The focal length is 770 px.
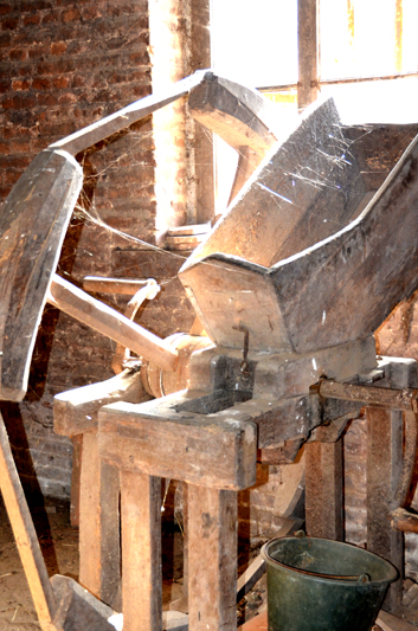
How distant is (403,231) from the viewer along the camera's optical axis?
2824mm

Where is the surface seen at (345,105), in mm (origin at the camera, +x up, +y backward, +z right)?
(1111, -4153, 723)

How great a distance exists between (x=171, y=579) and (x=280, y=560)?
1.25 m

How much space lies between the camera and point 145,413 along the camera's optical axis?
242 cm

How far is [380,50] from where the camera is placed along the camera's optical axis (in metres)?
4.05

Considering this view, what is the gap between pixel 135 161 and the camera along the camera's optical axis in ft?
14.8

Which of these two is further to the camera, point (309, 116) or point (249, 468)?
point (309, 116)

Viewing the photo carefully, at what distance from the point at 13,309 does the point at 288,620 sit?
5.01ft

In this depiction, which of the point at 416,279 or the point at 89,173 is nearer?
the point at 416,279

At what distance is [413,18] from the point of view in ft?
12.9

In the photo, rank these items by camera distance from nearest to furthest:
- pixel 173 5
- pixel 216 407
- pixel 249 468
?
1. pixel 249 468
2. pixel 216 407
3. pixel 173 5

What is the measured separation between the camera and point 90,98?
4.58 metres

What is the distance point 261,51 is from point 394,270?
208 centimetres

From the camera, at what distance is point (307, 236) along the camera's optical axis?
3.19 meters

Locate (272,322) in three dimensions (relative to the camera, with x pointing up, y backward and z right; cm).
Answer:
(-2, -257, 21)

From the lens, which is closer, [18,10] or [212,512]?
[212,512]

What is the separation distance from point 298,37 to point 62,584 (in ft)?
10.3

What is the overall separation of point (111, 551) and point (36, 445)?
2325 millimetres

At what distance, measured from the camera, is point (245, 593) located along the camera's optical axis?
3.50 meters

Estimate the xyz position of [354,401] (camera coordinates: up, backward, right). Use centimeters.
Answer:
(-34, -299, 57)

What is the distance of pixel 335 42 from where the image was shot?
4194 millimetres

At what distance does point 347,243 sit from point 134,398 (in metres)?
1.15

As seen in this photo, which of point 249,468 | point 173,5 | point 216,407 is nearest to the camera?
point 249,468
